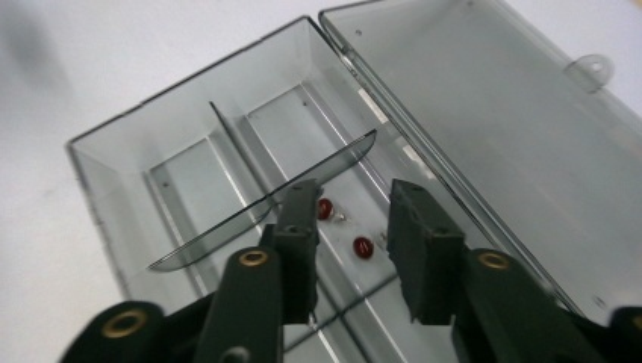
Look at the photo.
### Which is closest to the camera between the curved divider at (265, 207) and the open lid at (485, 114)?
The curved divider.

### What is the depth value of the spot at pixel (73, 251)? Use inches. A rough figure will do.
7 in.

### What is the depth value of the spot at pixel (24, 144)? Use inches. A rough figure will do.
8 in.

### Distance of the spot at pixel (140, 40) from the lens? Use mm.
219 mm.

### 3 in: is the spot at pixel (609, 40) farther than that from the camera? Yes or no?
Yes.

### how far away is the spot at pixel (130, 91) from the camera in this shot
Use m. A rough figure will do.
0.21 m.

